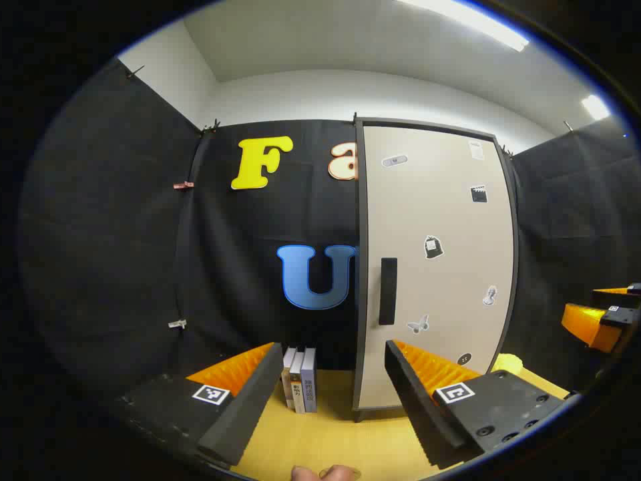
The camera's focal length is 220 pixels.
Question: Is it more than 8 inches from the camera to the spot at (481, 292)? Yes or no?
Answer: yes

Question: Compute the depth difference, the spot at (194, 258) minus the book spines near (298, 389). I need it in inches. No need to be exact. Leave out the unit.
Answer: 16

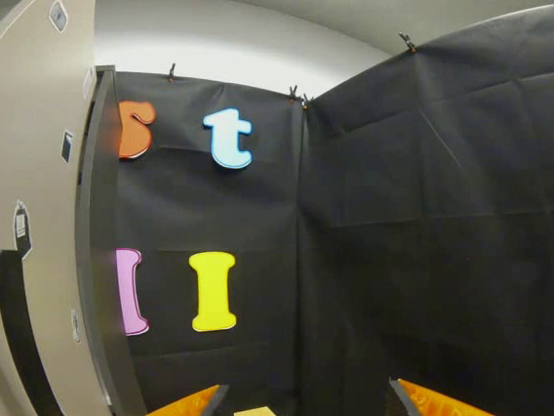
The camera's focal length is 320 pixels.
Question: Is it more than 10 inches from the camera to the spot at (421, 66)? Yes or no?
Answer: yes

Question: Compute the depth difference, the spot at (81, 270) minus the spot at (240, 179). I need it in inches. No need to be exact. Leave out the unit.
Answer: -31

